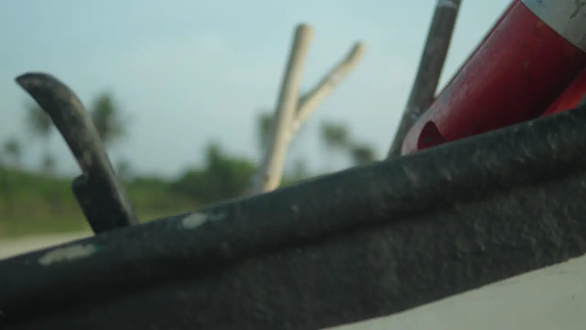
How distant is the curved metal hook seen at [86, 152] from the point at [443, 260]? Use a full sentence.
As the crow flies, the point at [443, 260] to the curved metal hook seen at [86, 152] is 383 mm.
How distant is the point at [173, 225] from the point at [436, 272]? Use a full sentence.
As the crow flies, the point at [436, 272] to the point at [173, 225] is 270 mm.
In this picture, how far from the camera is the curved metal hook? Use a full sentence.
The range from the camera to the curved metal hook is 1023 mm.
What is the distance between the camera and the point at [443, 260]? Use a full sentence.
By my estimate, the point at [443, 260] is 991 mm from the camera.
